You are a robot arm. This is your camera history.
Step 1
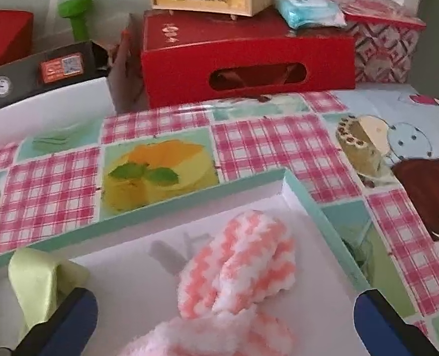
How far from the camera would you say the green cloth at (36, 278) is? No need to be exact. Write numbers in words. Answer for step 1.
Sixteen centimetres.

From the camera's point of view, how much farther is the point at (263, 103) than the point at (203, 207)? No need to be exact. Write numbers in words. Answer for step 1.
Twelve centimetres.

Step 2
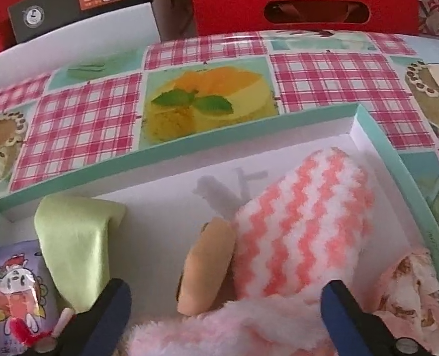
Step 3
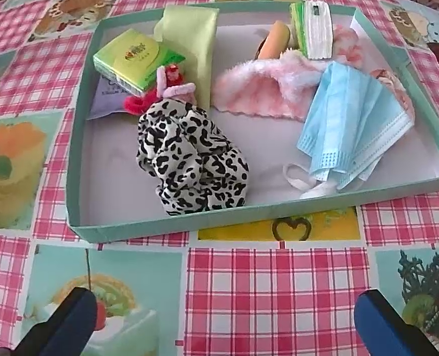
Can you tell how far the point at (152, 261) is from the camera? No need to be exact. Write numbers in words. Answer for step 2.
Eighteen centimetres.

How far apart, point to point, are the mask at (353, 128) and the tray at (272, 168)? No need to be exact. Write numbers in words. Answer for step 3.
Seven centimetres.

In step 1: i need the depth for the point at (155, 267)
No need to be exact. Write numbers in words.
Twenty-two centimetres.

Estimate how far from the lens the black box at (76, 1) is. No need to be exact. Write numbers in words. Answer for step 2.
Thirty-one centimetres.

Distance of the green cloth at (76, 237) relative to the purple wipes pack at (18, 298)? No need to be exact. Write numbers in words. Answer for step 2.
Seven centimetres.

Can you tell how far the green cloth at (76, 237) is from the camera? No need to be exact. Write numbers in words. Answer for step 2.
Fourteen centimetres.

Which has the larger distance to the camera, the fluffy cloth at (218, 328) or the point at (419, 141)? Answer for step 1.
The point at (419, 141).

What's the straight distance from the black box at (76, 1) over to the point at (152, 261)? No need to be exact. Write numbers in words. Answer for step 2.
Thirty-three centimetres.

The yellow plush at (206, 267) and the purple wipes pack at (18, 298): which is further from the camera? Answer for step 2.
The purple wipes pack.

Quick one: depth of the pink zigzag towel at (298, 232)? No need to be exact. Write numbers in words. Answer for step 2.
Fifteen centimetres.

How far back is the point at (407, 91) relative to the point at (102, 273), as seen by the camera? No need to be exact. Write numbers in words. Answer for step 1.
Thirty-one centimetres.

